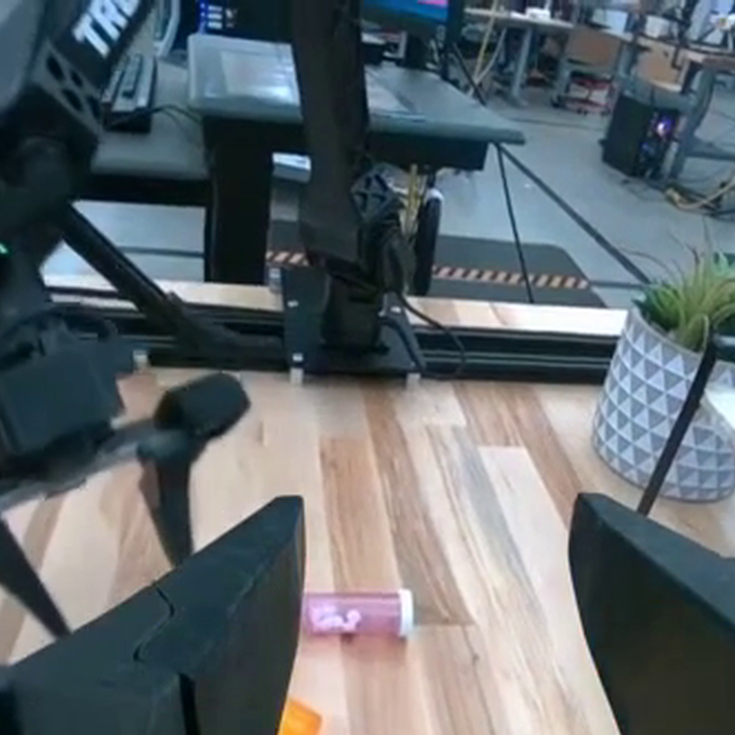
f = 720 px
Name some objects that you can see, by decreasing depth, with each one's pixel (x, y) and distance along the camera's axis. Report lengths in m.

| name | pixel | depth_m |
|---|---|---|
| black computer tower | [636, 141] | 4.750 |
| pink bottle | [325, 613] | 0.421 |

